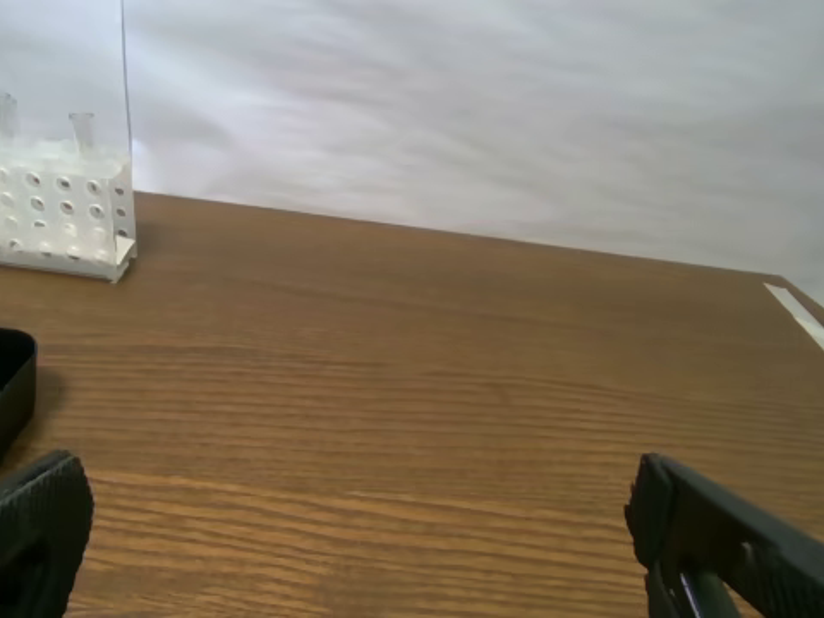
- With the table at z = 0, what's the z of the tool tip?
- The tips are 172 mm up.
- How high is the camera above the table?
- It's 248 mm up.
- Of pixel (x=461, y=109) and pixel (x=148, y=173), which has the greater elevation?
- Pixel (x=461, y=109) is higher.
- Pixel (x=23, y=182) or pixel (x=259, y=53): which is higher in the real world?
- It's pixel (x=259, y=53).
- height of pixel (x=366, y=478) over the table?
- Its height is 0 mm.
